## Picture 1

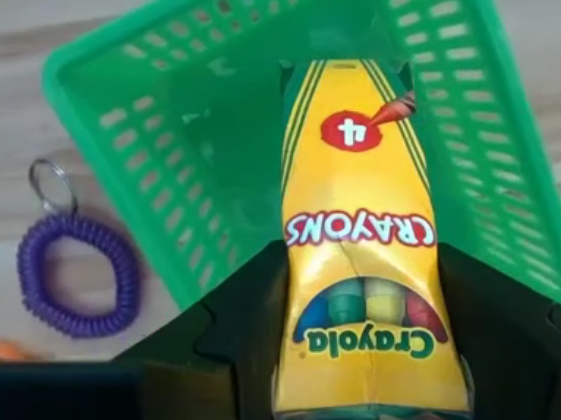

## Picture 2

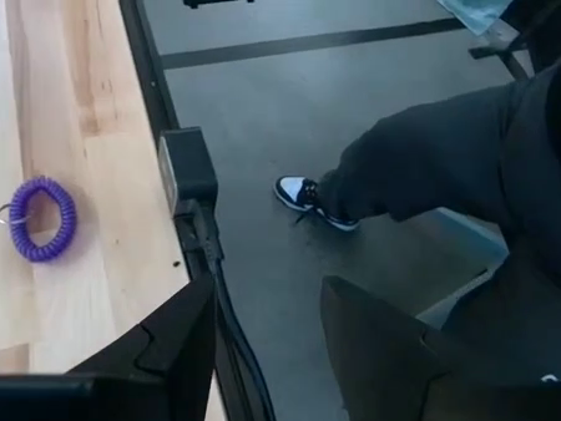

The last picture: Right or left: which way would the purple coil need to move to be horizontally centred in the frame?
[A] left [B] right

[B]

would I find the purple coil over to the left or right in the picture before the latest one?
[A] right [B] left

[B]

